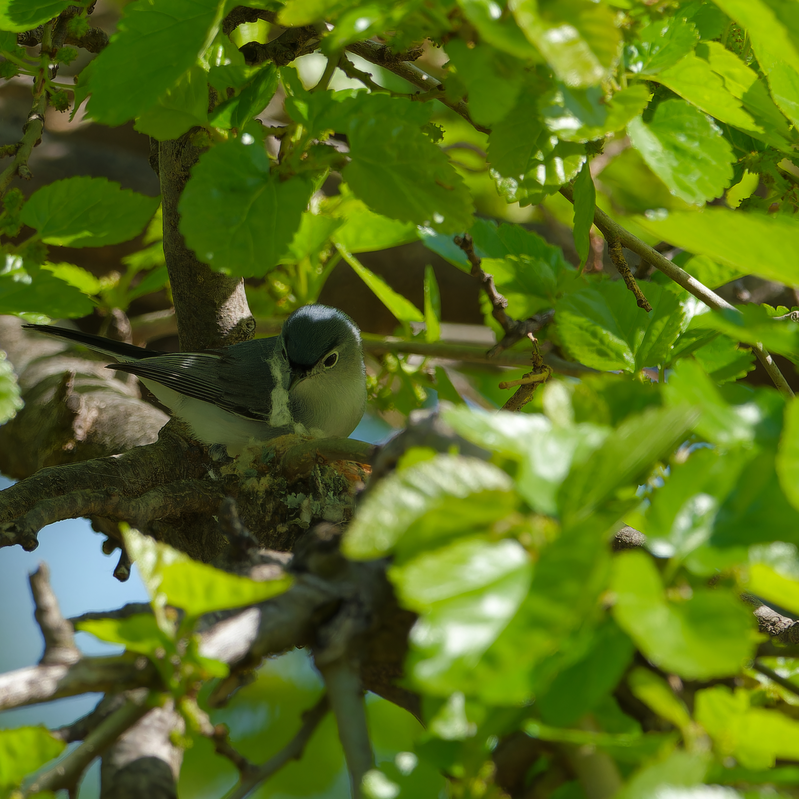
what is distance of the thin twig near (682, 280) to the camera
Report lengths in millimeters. 378
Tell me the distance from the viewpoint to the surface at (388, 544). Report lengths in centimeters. 24.5
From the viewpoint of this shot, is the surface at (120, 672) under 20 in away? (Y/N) Y
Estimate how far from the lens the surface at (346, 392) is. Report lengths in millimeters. 555
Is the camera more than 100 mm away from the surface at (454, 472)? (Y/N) Y
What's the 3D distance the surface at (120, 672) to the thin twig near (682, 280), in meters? 0.227
